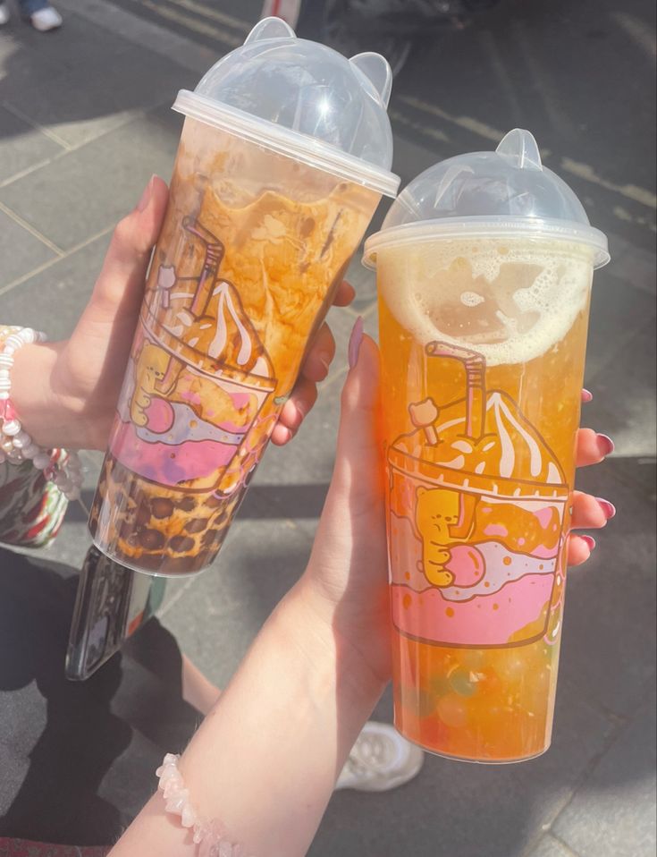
I'd like the distance from the camera to point <12, 668>. (in cm) Number only.

55.7

I want the one farther from the camera, the cat ear dome lid at <489, 201> or the black smartphone at <107, 611>.

black smartphone

What is the distance between the black smartphone at <107, 611> and the cat ear dome lid at <489, 201>, measured point to point (cm)? Number only.

27.1

Which of these is closer to the viewer: point <502, 310> or point <99, 322>?

point <502, 310>

